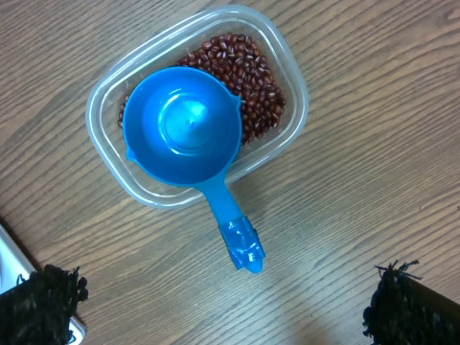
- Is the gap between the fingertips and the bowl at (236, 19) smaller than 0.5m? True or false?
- True.
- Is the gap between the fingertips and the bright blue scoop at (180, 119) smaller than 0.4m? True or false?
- True.
